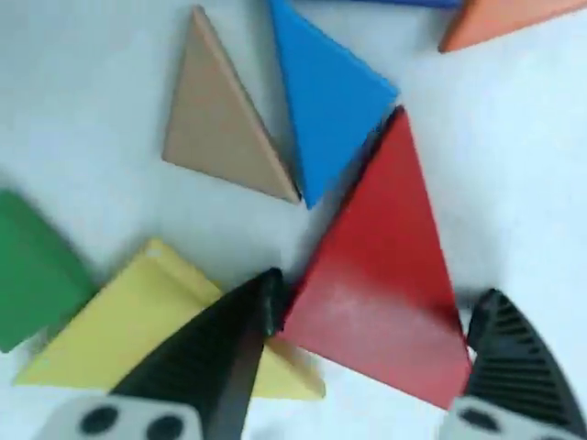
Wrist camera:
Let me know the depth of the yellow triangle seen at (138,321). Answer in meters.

0.129 m.

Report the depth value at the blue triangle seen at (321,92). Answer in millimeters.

87 mm.

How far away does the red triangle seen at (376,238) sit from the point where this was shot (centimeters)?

10.6 cm.

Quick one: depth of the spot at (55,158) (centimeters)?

10.9 cm.

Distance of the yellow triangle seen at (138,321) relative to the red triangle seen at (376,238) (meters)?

0.079 m.

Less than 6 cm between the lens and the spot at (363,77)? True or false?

False.

